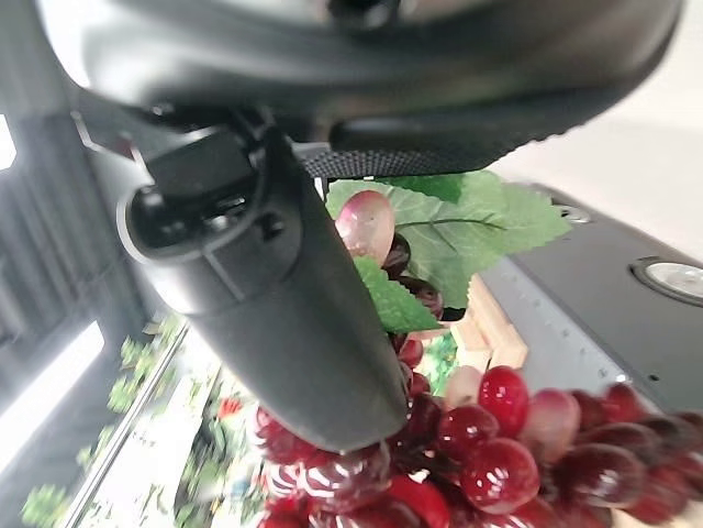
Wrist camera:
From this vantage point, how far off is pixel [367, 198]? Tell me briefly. I'd say 4.3 inches.
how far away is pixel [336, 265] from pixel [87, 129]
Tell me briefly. Straight line: 1.7 inches.
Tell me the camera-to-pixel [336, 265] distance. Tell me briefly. The camera is 2.4 inches from pixel [336, 265].
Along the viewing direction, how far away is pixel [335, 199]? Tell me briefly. 4.6 inches, roughly.
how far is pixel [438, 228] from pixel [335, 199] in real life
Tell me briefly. I'd say 1.5 inches.
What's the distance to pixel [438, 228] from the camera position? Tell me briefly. I'd estimate 4.6 inches.
